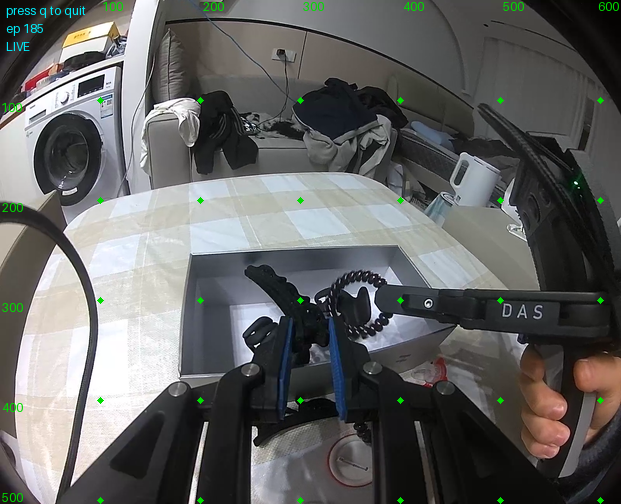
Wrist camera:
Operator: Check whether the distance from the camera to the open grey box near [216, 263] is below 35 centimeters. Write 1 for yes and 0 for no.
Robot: 1
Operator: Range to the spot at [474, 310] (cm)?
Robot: around 8.9 centimeters
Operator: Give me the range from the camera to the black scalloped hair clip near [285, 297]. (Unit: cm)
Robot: around 14.6 centimeters
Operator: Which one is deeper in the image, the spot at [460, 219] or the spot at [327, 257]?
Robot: the spot at [460, 219]
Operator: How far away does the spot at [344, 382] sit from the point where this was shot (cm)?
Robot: around 7.5 centimeters
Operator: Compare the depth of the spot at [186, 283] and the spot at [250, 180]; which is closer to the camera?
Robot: the spot at [186, 283]
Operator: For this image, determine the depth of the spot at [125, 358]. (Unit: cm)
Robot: around 14.6 centimeters
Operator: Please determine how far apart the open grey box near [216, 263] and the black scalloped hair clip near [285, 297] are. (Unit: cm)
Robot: around 6.8 centimeters
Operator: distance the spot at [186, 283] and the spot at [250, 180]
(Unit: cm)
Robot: around 34.8 centimeters
